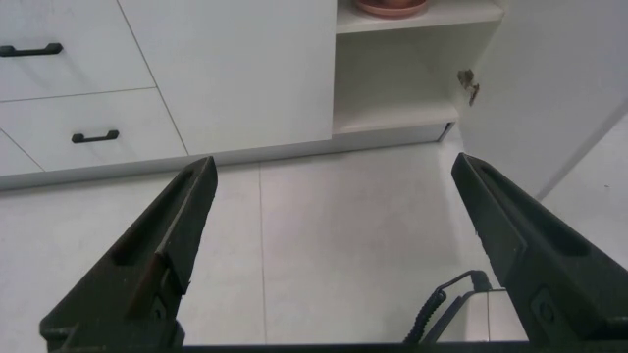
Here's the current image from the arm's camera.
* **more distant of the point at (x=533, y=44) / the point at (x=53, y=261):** the point at (x=53, y=261)
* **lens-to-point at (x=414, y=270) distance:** 76.6 cm
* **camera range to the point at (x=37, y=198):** 89.3 cm
